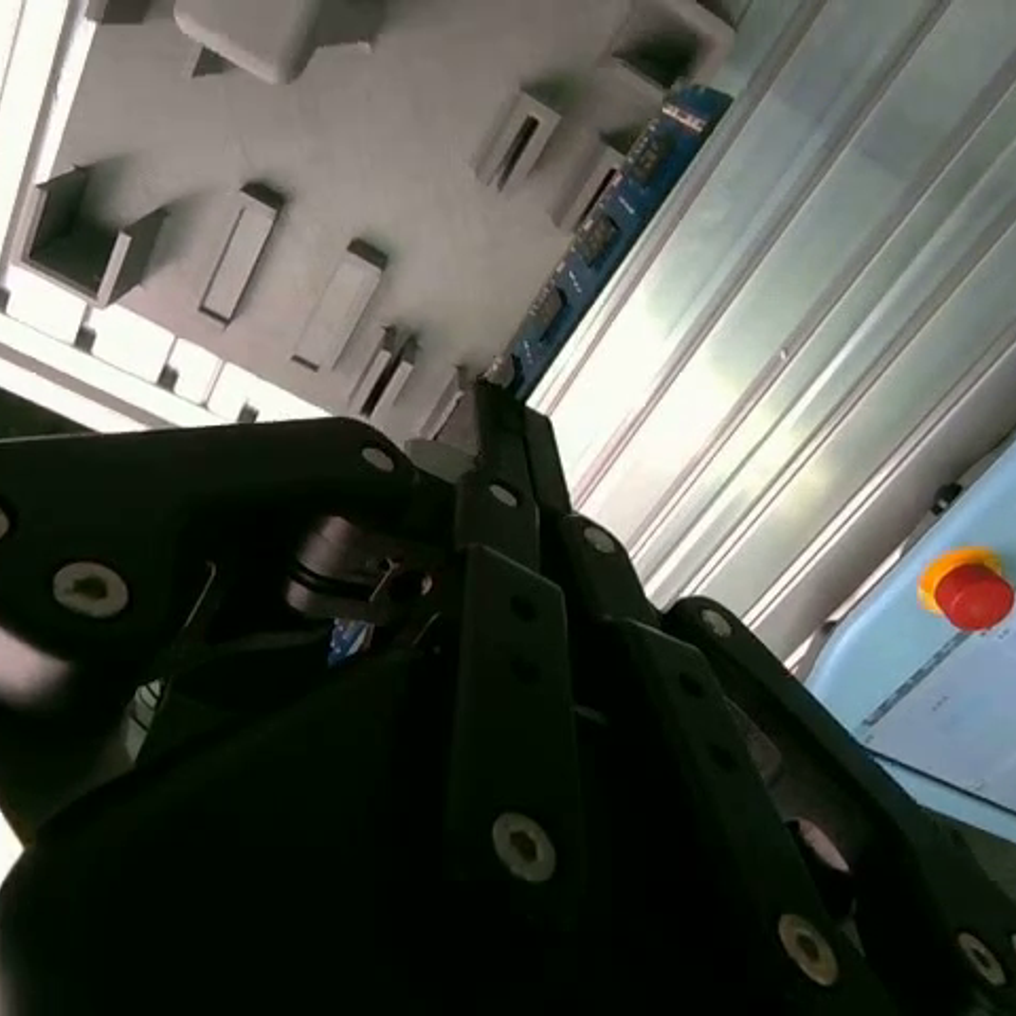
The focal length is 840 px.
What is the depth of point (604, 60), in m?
0.309
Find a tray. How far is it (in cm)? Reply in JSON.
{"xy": [379, 149], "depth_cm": 32.6}
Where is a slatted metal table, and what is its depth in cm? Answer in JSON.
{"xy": [866, 276], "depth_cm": 35.1}
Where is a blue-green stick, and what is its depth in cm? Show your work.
Location: (623, 202)
Opposite edges: (507, 379), (708, 86)
Size in pixels = √((708 - 507)² + (379 - 86)²) = 355 px
Real size ≈ 6.8 cm
Distance = focal length × real size / size in pixels = 840 × 6.8 / 355 = 16.1 cm
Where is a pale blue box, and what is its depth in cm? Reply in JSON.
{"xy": [1012, 718], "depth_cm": 43.2}
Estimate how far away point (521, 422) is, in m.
0.158
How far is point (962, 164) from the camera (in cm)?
32.8
